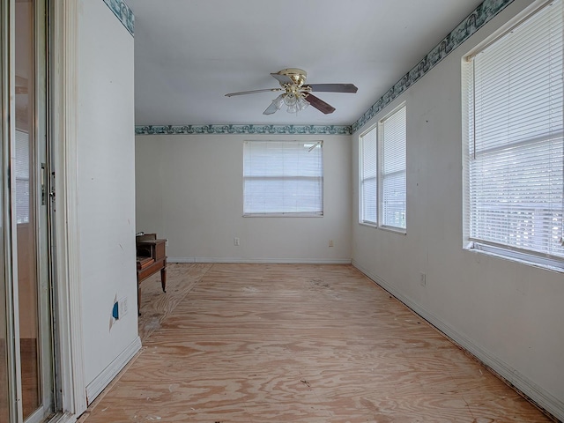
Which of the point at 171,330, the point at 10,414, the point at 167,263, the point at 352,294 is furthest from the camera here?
the point at 167,263

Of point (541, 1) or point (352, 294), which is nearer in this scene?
point (541, 1)

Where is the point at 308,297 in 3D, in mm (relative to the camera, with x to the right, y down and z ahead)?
(300, 960, 3137)

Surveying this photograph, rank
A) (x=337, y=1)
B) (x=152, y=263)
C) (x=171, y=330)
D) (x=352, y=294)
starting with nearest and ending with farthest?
(x=337, y=1)
(x=171, y=330)
(x=152, y=263)
(x=352, y=294)

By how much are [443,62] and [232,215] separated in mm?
3559

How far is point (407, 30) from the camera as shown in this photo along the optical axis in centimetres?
210

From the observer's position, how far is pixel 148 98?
3.45 meters

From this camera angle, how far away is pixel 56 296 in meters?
1.32

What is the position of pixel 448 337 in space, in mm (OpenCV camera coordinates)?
(1285, 973, 2160)

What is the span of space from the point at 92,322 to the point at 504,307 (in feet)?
7.69

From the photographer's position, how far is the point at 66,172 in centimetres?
133

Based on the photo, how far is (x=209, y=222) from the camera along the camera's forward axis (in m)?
4.80

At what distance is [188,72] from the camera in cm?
276

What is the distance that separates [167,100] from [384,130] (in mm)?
2755

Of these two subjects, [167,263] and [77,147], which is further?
[167,263]

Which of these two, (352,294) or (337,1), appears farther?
(352,294)

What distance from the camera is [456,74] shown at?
2084mm

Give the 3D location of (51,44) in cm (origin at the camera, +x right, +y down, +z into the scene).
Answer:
(-107, -78, 131)

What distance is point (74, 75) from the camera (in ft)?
4.46

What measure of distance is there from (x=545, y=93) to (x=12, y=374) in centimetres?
278

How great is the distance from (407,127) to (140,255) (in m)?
2.99

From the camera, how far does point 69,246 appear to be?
52.7 inches

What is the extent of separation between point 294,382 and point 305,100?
7.78 feet
